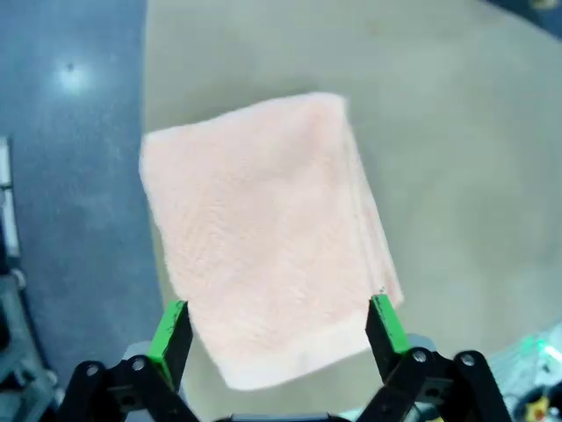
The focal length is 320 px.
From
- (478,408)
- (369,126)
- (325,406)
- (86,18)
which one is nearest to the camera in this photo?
(478,408)

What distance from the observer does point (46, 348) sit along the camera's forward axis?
3.455ft

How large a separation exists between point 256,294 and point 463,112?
34.5cm

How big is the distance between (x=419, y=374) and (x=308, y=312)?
0.20 meters

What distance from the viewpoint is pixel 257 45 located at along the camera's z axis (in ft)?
0.99

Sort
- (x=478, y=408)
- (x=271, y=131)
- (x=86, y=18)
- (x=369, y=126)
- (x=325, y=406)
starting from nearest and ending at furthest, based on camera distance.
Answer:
(x=478, y=408) < (x=271, y=131) < (x=369, y=126) < (x=325, y=406) < (x=86, y=18)

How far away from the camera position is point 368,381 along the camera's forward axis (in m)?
0.38

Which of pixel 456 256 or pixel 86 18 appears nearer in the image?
pixel 456 256

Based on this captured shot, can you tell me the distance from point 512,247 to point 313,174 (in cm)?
37.4

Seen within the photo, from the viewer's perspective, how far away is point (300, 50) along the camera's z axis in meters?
0.31

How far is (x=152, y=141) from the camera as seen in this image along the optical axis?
0.25 metres

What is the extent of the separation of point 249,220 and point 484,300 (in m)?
0.39

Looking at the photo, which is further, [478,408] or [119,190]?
[119,190]

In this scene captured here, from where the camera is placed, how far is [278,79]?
310mm

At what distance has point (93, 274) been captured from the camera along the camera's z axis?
1.07 m

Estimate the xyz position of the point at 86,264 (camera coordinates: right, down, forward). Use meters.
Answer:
(-0.747, 0.185, 1.061)

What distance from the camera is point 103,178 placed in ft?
3.39

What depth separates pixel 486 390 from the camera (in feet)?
0.24

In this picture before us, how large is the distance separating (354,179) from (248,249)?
11.2cm

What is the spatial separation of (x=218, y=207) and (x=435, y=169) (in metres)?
0.27

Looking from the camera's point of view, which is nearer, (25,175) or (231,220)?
(231,220)

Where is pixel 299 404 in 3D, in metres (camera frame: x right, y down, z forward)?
(0.024, 0.247, 0.367)

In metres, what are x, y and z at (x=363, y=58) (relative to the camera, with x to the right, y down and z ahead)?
(0.095, -0.180, 0.325)
